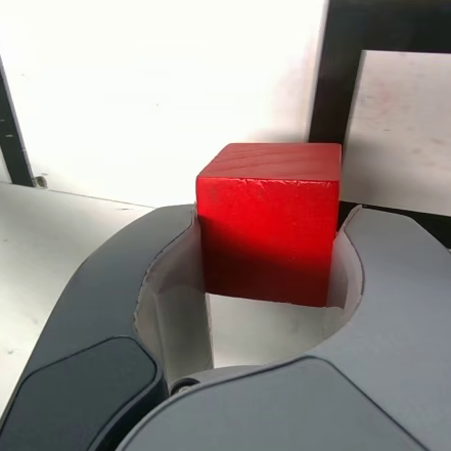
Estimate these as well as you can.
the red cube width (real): 1.5 inches.
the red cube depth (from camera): 4.3 inches.
